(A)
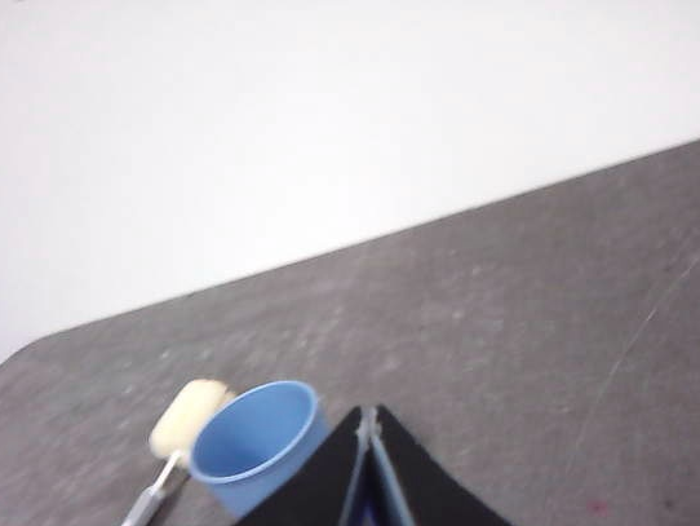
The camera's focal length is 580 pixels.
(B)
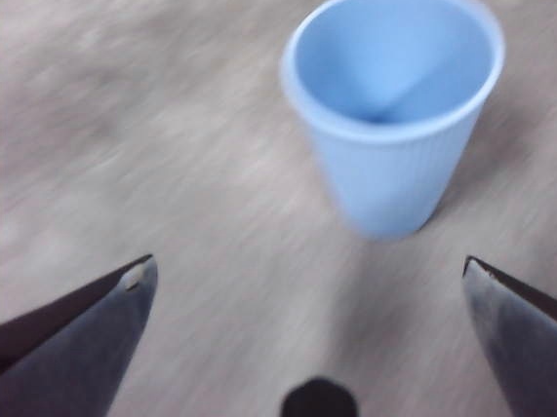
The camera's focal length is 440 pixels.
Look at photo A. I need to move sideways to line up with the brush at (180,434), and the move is 17 centimetres left.
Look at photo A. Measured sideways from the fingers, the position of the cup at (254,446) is 7 centimetres left.
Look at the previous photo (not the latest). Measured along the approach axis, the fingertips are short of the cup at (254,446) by 21 centimetres.
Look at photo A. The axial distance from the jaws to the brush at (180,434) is 33 centimetres.
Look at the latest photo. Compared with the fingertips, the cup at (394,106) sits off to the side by 4 centimetres right.
